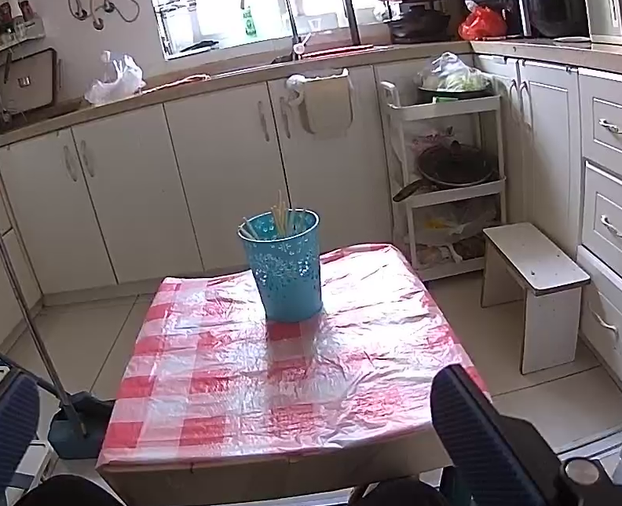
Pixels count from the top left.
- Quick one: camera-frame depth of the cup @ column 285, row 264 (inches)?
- 29.4 in, roughly.
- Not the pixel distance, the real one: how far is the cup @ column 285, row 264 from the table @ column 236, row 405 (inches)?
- 9.2 in
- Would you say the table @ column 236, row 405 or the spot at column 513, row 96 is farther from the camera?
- The spot at column 513, row 96 sits farther back.
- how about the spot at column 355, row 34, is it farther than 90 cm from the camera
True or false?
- True
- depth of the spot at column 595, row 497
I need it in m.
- The depth is 0.069 m.
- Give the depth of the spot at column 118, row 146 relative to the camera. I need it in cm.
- Its depth is about 159.0 cm.
